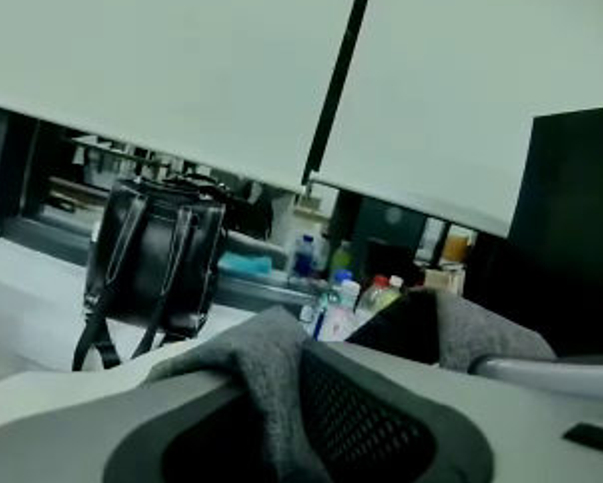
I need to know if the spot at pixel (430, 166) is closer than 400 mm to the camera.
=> No.
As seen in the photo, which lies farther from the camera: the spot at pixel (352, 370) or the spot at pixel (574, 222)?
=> The spot at pixel (574, 222).
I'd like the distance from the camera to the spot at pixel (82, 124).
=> 552 mm.
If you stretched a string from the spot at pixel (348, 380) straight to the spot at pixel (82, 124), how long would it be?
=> 746 mm.
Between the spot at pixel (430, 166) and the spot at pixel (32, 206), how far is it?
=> 1182 mm.
